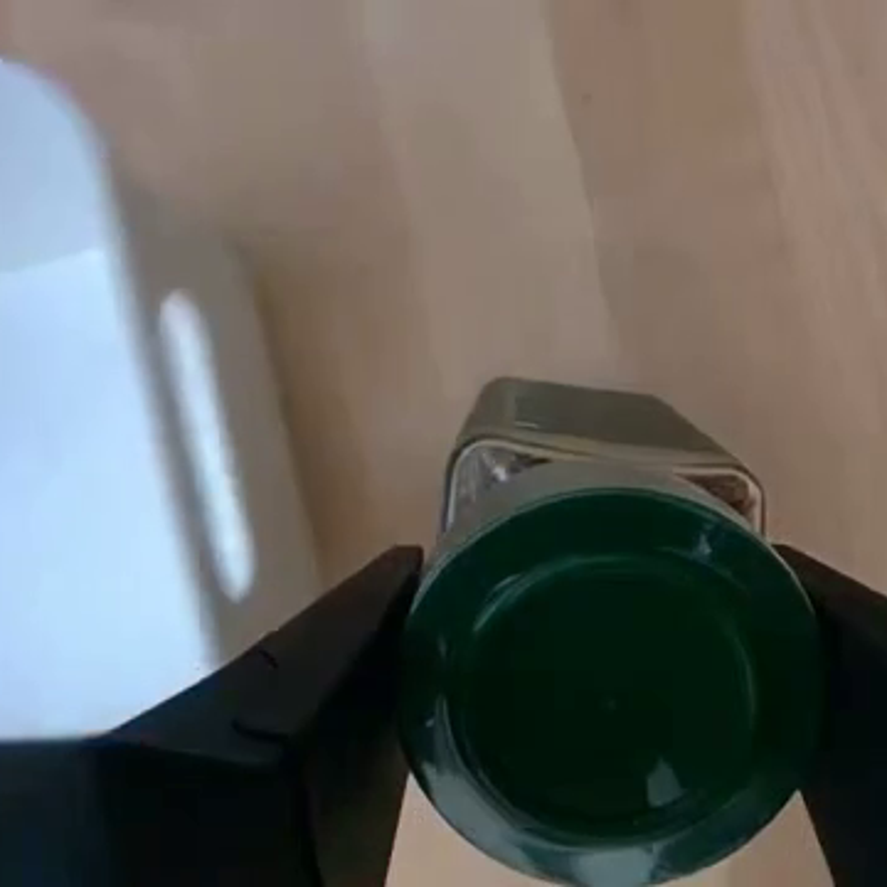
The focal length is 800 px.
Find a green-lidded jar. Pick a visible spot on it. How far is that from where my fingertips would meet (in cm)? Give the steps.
Where the fingertips would meet: at (595, 591), depth ≈ 11.0 cm
Green-lidded jar: at (609, 698), depth ≈ 7.5 cm
Forward = object depth − fingertip depth = 7.5 − 11.0 = -3.5 cm
Right of the fingertips ≈ -0.2 cm
Down from the fingertips ≈ 0.4 cm
Total distance = √(forward² + right² + down²) = √((-3.5)² + (-0.2)² + 0.4²) = 3.5 cm
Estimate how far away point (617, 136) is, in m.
0.202
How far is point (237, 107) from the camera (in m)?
0.207
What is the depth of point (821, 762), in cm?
8.4
